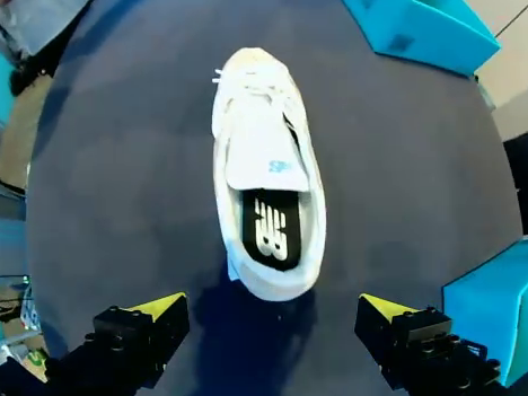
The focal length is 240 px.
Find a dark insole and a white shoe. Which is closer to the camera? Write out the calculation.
Dark insole: pixel (271, 211), depth: about 23.0 cm
White shoe: pixel (269, 185), depth: about 17.5 cm
Comparison: 17.5 < 23.0
Closer: white shoe
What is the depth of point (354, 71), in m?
0.316
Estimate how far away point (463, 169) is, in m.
0.311
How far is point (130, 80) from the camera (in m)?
0.282
